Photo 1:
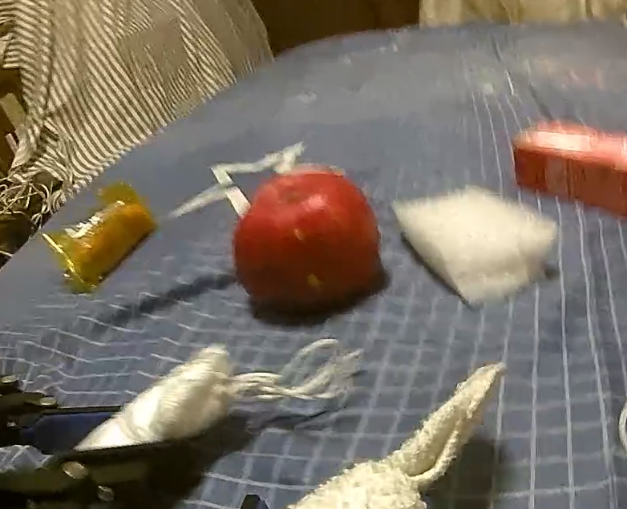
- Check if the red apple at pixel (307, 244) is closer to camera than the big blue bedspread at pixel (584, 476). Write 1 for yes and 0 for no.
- 0
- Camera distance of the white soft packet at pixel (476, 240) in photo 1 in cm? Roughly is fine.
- around 22 centimeters
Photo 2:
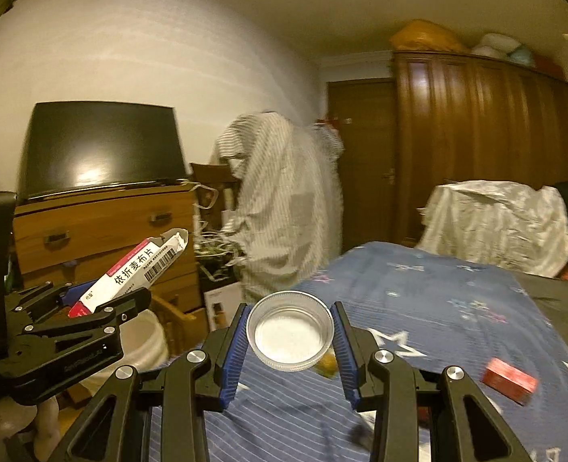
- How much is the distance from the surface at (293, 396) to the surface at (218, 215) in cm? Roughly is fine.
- around 128 centimeters
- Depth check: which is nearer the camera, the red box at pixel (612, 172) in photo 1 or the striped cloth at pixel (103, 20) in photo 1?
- the red box
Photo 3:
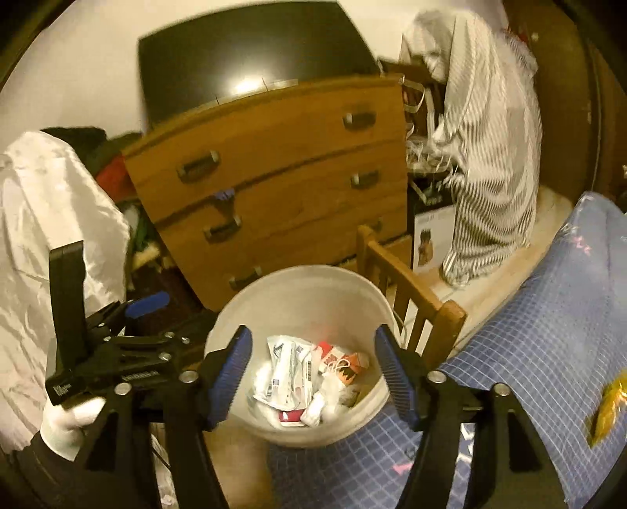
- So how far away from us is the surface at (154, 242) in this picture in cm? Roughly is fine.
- around 56 centimeters
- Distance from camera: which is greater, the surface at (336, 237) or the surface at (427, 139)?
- the surface at (427, 139)
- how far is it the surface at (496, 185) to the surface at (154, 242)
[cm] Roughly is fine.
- around 130 centimeters
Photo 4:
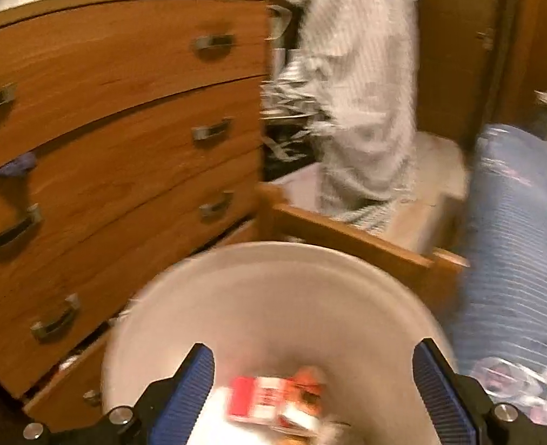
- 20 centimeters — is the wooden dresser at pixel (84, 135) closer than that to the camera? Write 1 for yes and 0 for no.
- 0
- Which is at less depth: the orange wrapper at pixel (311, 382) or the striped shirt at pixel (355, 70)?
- the orange wrapper
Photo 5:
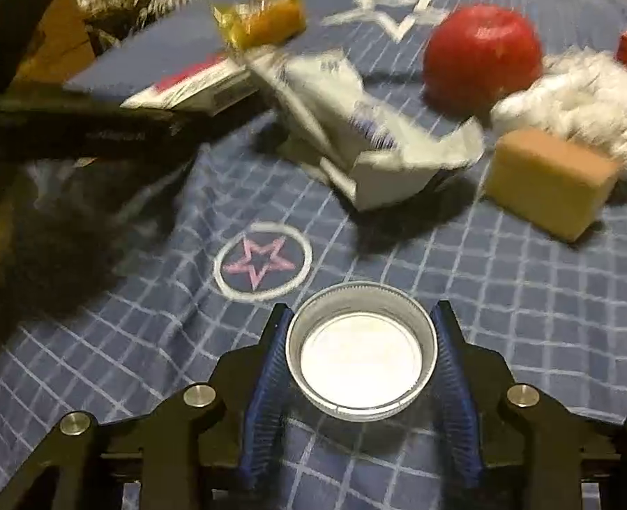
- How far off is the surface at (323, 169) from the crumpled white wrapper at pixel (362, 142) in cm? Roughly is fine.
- around 4 centimeters
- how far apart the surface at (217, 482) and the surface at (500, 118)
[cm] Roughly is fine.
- around 20 centimeters
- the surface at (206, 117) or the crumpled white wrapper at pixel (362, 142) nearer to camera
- the crumpled white wrapper at pixel (362, 142)
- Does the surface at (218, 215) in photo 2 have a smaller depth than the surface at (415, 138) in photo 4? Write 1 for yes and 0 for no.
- 1
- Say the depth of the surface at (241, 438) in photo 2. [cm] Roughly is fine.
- around 24 centimeters
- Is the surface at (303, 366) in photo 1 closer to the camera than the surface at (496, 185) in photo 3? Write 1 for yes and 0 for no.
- 1
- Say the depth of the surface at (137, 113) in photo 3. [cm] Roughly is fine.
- around 57 centimeters
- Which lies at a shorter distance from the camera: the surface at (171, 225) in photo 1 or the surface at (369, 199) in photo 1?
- the surface at (369, 199) in photo 1
